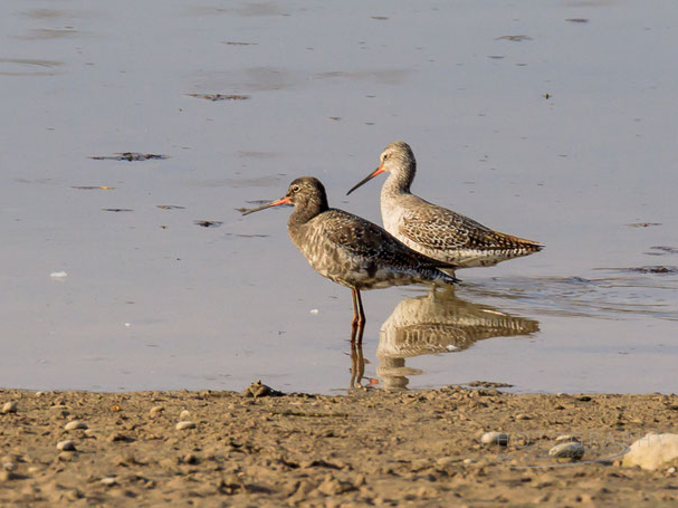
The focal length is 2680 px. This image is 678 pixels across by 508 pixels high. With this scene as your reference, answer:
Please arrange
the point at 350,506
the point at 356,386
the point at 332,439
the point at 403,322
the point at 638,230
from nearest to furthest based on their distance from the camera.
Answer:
the point at 350,506, the point at 332,439, the point at 356,386, the point at 403,322, the point at 638,230

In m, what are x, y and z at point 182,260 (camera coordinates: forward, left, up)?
(21.95, 1.28, -0.05)

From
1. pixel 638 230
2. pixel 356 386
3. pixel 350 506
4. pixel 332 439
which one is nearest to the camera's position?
pixel 350 506

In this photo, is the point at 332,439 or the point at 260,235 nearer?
the point at 332,439

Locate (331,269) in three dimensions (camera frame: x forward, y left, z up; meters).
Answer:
(20.78, 0.06, -0.12)

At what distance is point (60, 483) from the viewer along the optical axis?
1150cm

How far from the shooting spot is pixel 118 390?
52.9 feet

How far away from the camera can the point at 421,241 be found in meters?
24.7

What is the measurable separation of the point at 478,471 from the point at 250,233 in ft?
39.9

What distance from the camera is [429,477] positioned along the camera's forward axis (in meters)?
11.8

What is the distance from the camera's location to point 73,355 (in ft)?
57.2

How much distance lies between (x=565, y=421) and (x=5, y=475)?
147 inches

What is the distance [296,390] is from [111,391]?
46.2 inches

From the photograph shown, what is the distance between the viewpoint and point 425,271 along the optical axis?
861 inches

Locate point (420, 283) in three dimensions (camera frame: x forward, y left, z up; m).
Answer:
(21.97, -0.67, -0.24)

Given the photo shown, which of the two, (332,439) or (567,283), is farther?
(567,283)

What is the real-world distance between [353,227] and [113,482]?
10095 mm

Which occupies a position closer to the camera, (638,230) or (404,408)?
(404,408)

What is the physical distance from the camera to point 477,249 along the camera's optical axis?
941 inches

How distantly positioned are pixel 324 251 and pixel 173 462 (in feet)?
28.9

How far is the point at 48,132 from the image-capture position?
95.3 ft

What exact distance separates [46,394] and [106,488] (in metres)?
3.82

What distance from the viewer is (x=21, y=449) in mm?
12486
